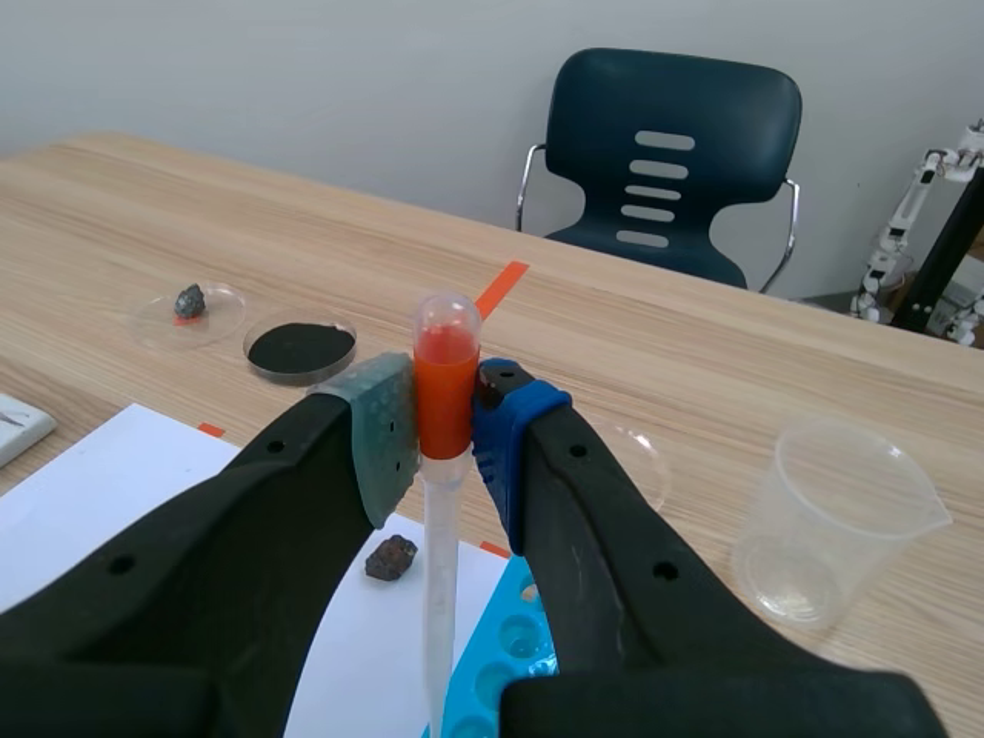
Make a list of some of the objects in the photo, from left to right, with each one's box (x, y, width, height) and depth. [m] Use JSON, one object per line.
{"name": "white paper sheet", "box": [0, 406, 506, 332], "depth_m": 0.300}
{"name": "white plastic device", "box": [0, 394, 57, 73], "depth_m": 0.393}
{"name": "clear petri dish", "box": [129, 283, 117, 68], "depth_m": 0.509}
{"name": "gray rock", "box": [174, 283, 32, 37], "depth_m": 0.509}
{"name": "petri dish with black powder", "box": [243, 311, 114, 75], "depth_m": 0.491}
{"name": "dark brown rock", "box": [366, 535, 52, 46], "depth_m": 0.334}
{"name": "blue plastic well tray", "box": [441, 557, 116, 181], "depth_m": 0.300}
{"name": "dark blue chair", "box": [517, 49, 284, 243], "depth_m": 1.143}
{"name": "clear petri dish", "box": [583, 414, 87, 96], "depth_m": 0.432}
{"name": "clear plastic beaker", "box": [732, 418, 220, 211], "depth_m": 0.336}
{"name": "white plastic device", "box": [850, 118, 134, 228], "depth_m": 1.442}

